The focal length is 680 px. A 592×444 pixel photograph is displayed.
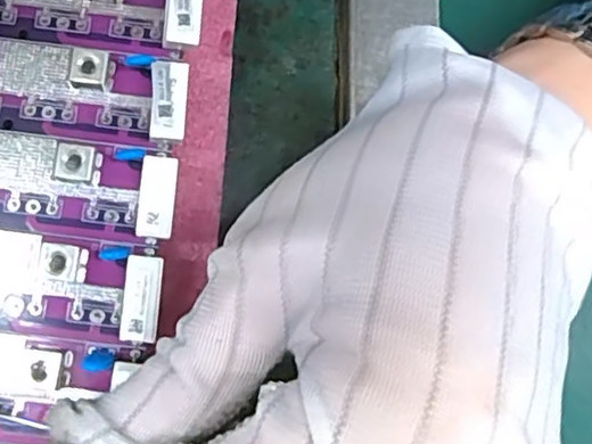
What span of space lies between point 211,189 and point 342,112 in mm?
53

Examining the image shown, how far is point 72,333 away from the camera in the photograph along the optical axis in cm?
18.2

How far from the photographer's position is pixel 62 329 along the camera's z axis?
18.2 cm

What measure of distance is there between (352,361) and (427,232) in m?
0.026

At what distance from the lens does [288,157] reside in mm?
219

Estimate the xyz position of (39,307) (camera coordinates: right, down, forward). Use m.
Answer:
(-0.071, 0.023, 0.181)

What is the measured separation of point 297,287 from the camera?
13.4 cm

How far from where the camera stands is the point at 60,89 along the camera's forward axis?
186 millimetres

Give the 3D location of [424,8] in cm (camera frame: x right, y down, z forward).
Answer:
(4.2, -7.1, 22.6)

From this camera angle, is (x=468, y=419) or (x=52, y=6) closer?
(x=468, y=419)

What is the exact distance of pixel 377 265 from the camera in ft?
0.405

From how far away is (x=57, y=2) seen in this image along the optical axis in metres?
0.188

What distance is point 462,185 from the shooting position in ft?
0.435

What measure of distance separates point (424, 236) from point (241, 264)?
0.120ft

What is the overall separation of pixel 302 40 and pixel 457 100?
89 mm

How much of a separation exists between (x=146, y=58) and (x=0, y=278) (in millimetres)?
75

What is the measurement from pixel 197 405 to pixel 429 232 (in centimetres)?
5.8

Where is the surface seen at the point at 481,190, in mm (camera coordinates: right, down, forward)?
(34, -7, 133)

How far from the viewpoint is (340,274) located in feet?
0.415
